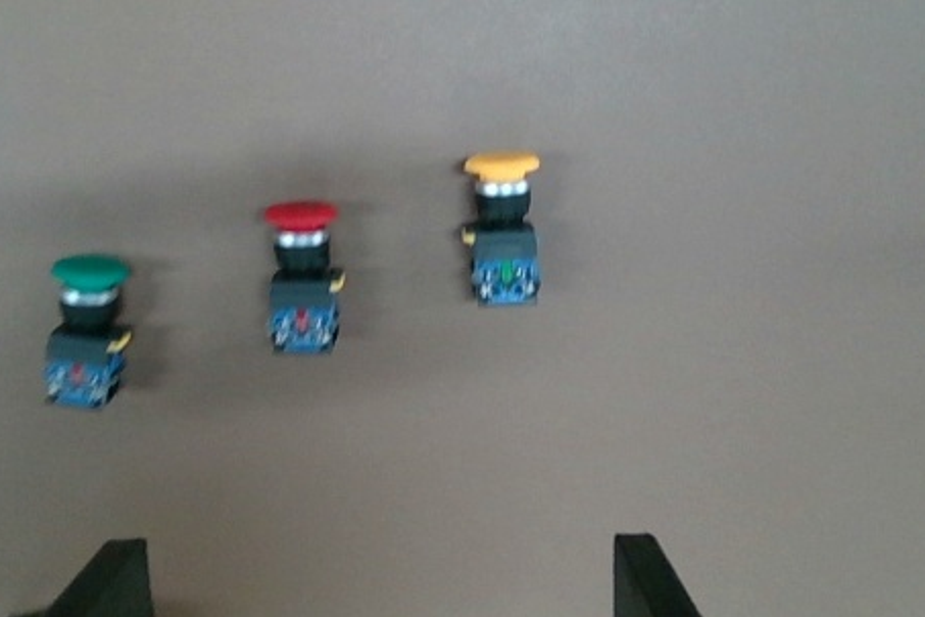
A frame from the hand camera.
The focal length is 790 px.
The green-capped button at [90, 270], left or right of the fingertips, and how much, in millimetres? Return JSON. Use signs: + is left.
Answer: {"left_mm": 169}
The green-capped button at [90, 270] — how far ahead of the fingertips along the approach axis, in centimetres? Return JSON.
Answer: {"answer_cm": 26.1}
